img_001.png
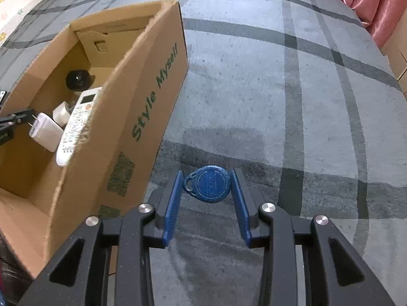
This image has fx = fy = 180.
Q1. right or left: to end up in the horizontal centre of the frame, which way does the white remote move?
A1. right

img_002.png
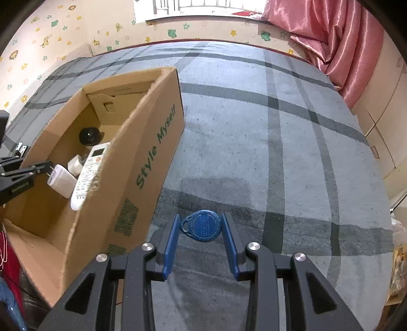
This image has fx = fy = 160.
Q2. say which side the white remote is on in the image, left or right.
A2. left

